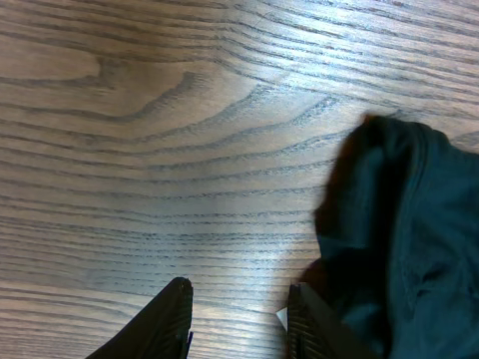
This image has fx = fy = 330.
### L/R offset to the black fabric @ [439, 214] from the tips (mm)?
96 millimetres right

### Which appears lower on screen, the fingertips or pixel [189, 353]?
pixel [189, 353]

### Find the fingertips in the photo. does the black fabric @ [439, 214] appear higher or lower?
higher

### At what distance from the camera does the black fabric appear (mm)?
155 millimetres

